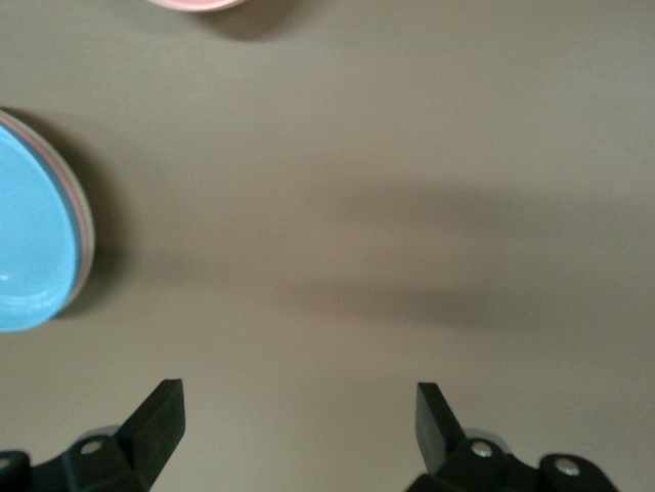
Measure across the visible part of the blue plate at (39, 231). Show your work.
True size ≈ 14.3 cm
Edges: (40, 154), (40, 323)
Size in the image = 323 − 154 = 169 px
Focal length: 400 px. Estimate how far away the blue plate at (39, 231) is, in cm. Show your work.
Depth = focal length × true size / size in the image = 400 × 14.3 / 169 = 33.8 cm
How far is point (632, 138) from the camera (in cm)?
30.6
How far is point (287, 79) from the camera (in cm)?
30.9
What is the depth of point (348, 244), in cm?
34.5
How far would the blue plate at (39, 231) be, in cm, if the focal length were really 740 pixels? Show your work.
Depth = focal length × true size / size in the image = 740 × 14.3 / 169 = 62.6 cm
